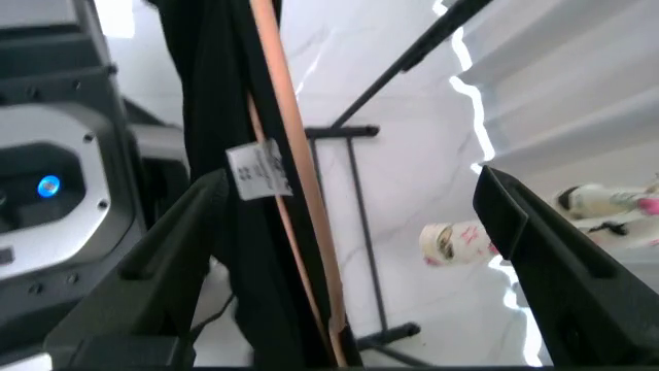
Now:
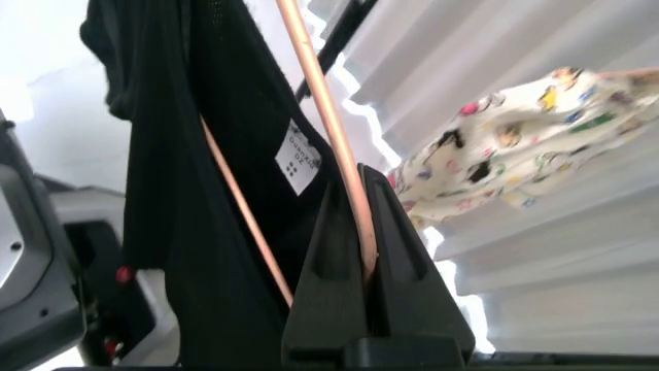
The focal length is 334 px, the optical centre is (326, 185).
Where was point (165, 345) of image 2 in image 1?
[216, 289]
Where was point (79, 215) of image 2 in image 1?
[163, 152]
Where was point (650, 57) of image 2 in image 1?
out of view
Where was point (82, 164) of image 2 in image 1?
[173, 98]
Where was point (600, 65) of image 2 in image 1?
out of view
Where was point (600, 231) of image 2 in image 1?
out of view
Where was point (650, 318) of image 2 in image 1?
out of view
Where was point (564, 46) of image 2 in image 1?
out of view
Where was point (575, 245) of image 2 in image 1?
out of view
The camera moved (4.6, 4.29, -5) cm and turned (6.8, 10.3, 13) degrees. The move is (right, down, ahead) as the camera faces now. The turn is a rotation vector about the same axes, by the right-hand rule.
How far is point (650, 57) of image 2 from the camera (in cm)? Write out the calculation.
In image 1: out of view, so can't triangulate
Depth by eye ≈ 77.2 cm
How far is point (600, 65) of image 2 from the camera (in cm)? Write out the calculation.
In image 1: out of view, so can't triangulate
Depth by eye ≈ 85.4 cm
